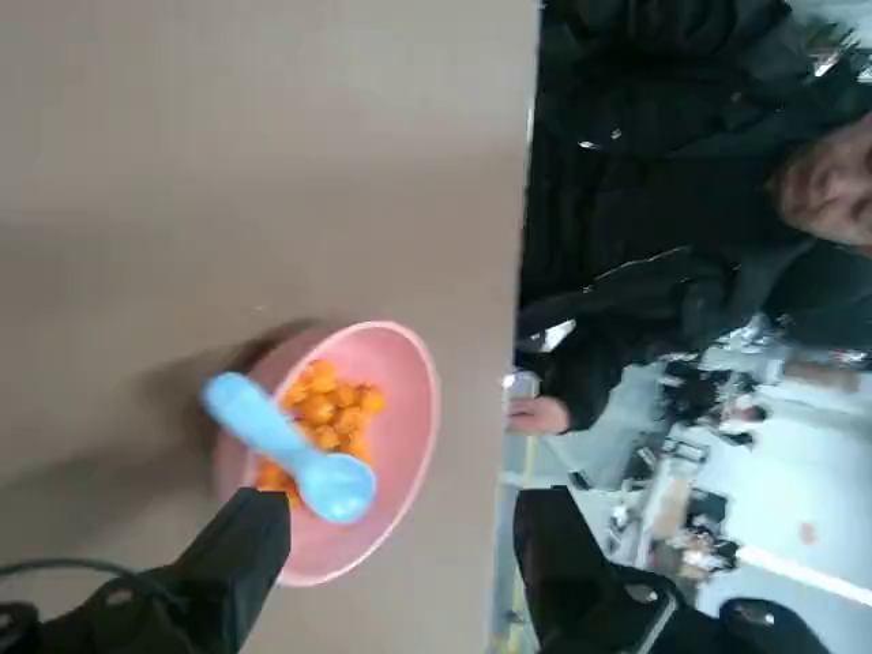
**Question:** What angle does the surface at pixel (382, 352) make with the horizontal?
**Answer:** 69°

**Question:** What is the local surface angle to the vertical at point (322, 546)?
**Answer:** 20°

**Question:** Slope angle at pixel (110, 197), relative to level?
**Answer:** 0°

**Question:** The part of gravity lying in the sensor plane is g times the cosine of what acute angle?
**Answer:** 31°

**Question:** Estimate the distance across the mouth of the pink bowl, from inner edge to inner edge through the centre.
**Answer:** 0.126 meters

